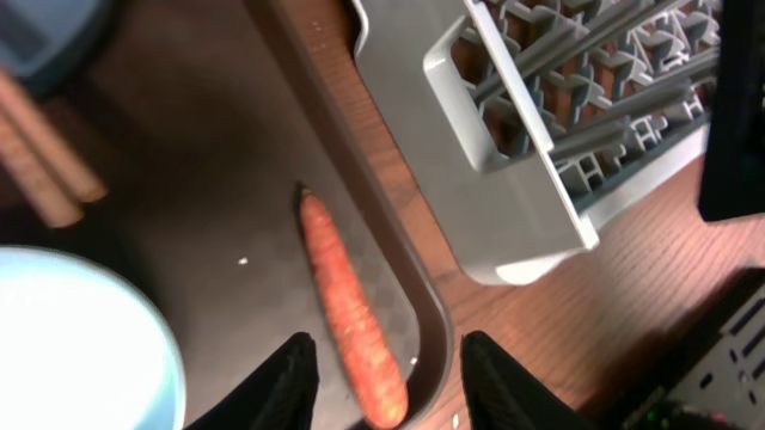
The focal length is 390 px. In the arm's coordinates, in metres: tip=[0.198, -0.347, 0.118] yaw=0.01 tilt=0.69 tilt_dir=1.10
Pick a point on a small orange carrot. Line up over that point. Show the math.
Small orange carrot: pixel (349, 313)
Where the gripper would land: (300, 307)
Gap right in the image ≈ 0.021 m
Gap up in the image ≈ -0.001 m
Image right, in the arm's axes = (cos(yaw), sin(yaw)) = (cos(0.01), sin(0.01)) = (1.000, 0.010)
Image up, in the arm's axes = (-sin(yaw), cos(yaw)) = (-0.010, 1.000)
Move = gap right × image right + gap up × image up = 0.021 × (1.000, 0.010) + (-0.001) × (-0.010, 1.000) = (0.021, -0.001) m
Goal = tip + move = (0.198, -0.347) + (0.021, -0.001) = (0.219, -0.348) m
Distance to move = √(0.021² + (-0.001)²) = 0.021 m
Lined up to begin with (within 0.02 m)? 0.021 ≥ 0.02, so no
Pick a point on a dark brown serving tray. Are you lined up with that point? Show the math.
Dark brown serving tray: pixel (412, 287)
Where the gripper would land: (300, 307)
Gap right in the image ≈ 0.063 m
Gap up in the image ≈ 0.010 m
Image right, in the arm's axes = (cos(yaw), sin(yaw)) = (cos(0.01), sin(0.01)) = (1.000, 0.010)
Image up, in the arm's axes = (-sin(yaw), cos(yaw)) = (-0.010, 1.000)
Move = gap right × image right + gap up × image up = 0.063 × (1.000, 0.010) + 0.010 × (-0.010, 1.000) = (0.063, 0.011) m
Goal = tip + move = (0.198, -0.347) + (0.063, 0.011) = (0.261, -0.336) m
Distance to move = √(0.063² + 0.011²) = 0.064 m
Lined up (within 0.02 m)? 0.064 ≥ 0.02, so no
